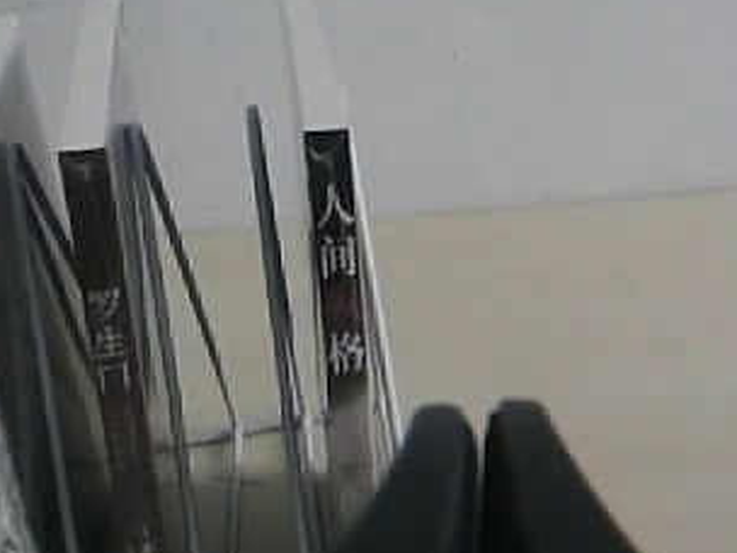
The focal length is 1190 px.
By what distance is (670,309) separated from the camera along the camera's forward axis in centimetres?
58.9

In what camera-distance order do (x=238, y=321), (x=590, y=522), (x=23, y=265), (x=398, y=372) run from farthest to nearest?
1. (x=238, y=321)
2. (x=398, y=372)
3. (x=23, y=265)
4. (x=590, y=522)

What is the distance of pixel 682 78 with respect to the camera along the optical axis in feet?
2.183

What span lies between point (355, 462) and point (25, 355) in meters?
0.109

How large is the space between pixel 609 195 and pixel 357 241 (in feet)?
1.421

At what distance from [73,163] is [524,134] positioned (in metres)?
0.433

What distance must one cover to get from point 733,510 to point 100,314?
265mm

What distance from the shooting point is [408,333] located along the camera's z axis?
601mm

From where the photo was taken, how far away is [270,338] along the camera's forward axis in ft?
2.013

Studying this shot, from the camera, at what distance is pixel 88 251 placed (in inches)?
12.03

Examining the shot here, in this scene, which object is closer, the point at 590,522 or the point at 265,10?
the point at 590,522

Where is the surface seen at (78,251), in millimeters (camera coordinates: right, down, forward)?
(-71, -7, 306)

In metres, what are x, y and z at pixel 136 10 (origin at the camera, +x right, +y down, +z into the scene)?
(-0.128, -0.148, 0.673)

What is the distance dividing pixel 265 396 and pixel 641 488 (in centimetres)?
18.3

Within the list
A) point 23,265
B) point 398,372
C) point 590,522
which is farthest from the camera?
point 398,372

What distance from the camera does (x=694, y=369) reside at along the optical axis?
541 millimetres

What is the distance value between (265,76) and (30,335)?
0.337 metres

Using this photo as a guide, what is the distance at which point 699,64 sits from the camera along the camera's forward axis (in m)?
0.660

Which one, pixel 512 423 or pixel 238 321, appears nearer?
pixel 512 423

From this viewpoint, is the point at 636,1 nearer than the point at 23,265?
No

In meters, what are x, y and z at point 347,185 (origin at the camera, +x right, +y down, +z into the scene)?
(-0.005, -0.022, 0.292)

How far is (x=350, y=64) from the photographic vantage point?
0.677 m

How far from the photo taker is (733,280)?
60.6 centimetres
